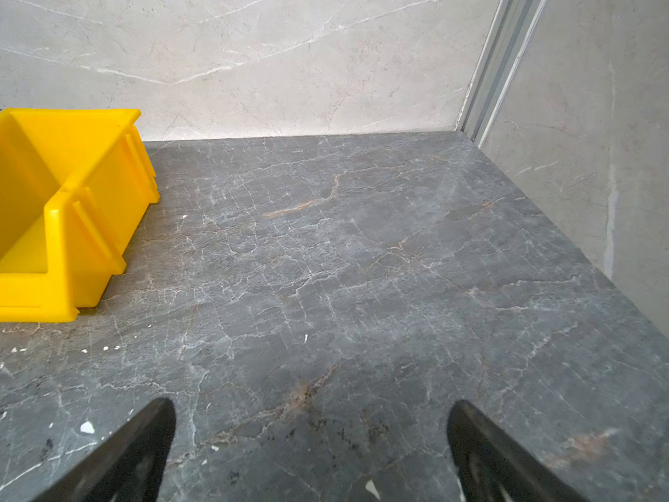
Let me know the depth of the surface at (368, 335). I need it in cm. Estimated at 20.3 cm.
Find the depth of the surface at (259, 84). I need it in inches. It's roughly 14.8 in from the lens.
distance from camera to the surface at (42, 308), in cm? Maybe 16.3 cm.
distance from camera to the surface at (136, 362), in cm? 17.6 cm, roughly.
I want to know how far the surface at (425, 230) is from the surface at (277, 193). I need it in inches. approx 6.3 in
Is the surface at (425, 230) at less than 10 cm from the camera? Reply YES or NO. NO
